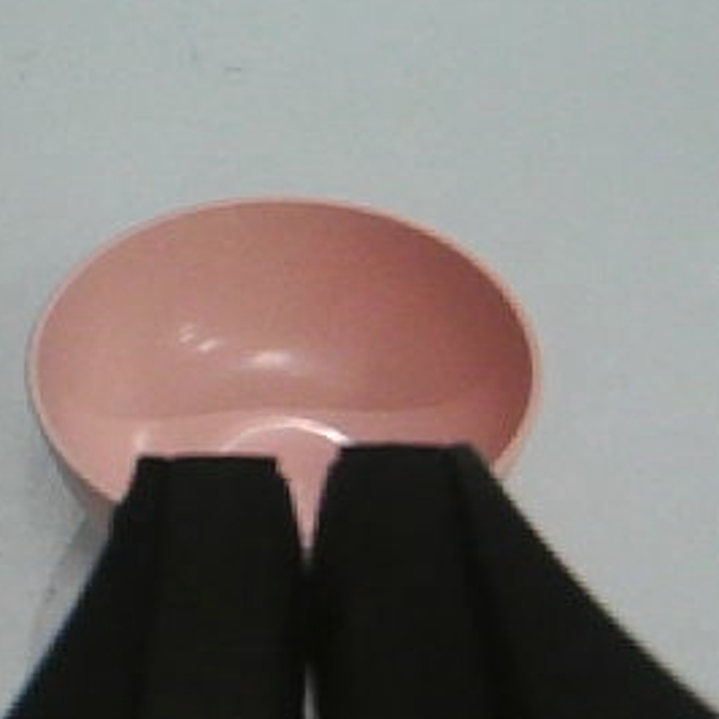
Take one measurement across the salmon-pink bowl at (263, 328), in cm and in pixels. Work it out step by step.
Actual size ≈ 13.3 cm
Opposite edges: (30, 354), (535, 379)
Size in the image = √((535 − 30)² + (379 − 354)²) = 506 px
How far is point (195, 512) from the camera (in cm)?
10.1
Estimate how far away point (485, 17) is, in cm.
62.3
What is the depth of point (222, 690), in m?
0.083
